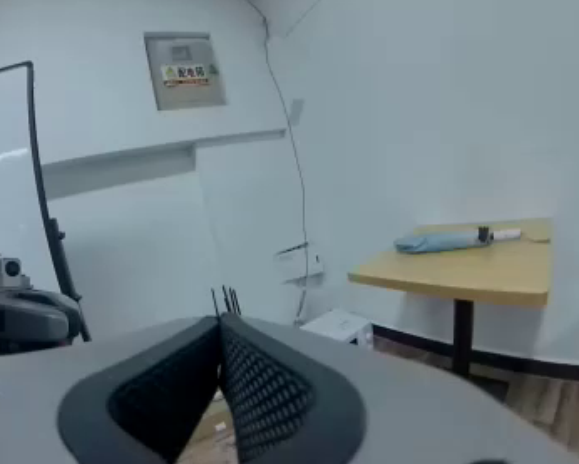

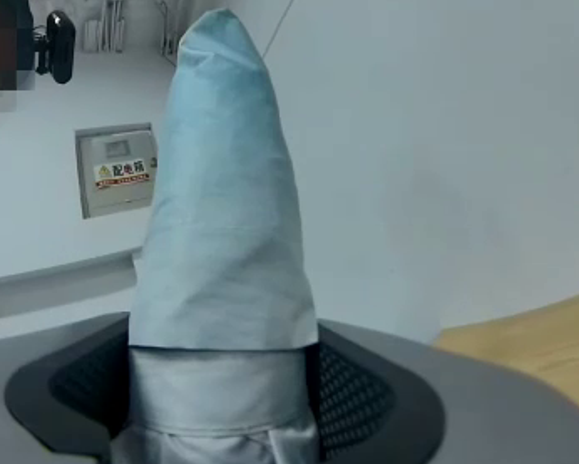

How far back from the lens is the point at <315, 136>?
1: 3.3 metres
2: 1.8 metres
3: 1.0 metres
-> 3
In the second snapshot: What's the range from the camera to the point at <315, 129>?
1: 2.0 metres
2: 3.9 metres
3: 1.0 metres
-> 3
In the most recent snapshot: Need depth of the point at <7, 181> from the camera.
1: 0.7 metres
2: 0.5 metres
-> 1
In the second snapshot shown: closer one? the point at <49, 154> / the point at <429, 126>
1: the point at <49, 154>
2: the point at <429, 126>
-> 2
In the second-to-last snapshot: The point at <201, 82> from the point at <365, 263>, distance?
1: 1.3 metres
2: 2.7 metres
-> 1
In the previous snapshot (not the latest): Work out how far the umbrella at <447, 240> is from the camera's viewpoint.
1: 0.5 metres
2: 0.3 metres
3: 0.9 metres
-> 3
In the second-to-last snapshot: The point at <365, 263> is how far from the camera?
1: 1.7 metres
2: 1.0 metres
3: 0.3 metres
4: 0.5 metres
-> 2
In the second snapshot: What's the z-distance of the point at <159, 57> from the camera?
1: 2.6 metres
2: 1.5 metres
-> 2
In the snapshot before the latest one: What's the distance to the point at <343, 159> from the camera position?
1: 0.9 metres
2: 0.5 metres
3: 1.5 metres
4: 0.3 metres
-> 3
